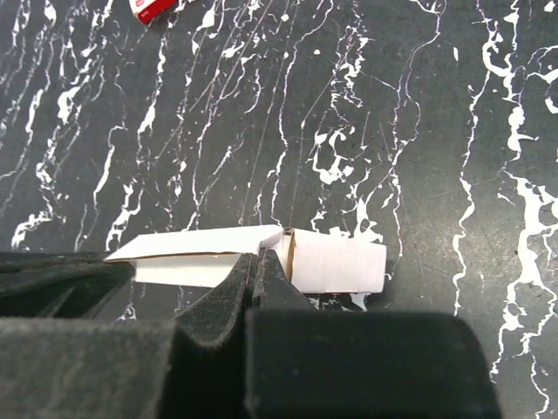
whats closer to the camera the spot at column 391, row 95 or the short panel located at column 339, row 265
short panel located at column 339, row 265

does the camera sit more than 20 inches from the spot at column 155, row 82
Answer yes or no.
No

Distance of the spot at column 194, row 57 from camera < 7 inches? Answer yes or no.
No

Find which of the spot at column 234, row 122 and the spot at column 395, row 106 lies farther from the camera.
spot at column 234, row 122

